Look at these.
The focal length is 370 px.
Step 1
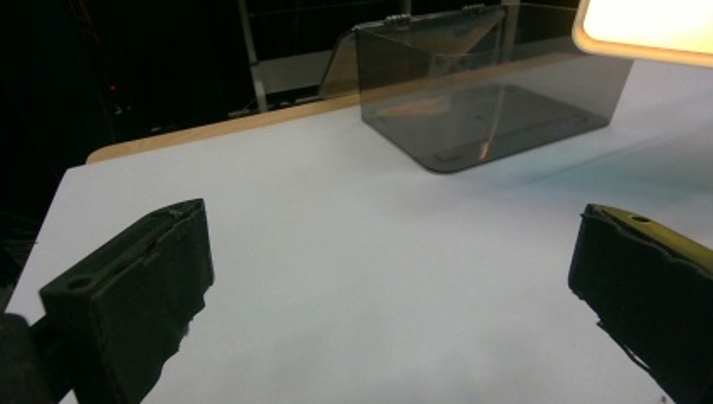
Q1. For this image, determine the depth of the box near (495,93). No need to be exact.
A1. about 282 mm

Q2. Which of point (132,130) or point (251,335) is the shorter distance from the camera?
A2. point (251,335)

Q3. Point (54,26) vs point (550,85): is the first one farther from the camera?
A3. yep

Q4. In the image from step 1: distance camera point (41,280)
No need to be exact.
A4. about 230 mm

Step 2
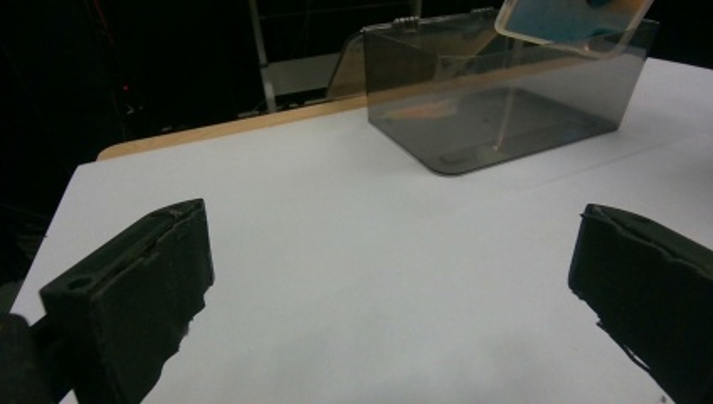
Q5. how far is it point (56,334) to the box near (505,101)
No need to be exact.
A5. about 299 mm

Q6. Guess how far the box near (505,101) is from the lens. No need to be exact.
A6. about 285 mm

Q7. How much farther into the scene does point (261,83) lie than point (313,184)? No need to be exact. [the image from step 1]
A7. about 1325 mm

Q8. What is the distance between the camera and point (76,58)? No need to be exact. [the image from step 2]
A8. about 1115 mm

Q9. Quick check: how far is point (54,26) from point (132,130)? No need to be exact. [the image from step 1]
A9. about 551 mm

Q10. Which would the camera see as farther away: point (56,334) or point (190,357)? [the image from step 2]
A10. point (190,357)

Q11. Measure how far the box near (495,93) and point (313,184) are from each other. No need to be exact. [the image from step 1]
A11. about 162 mm

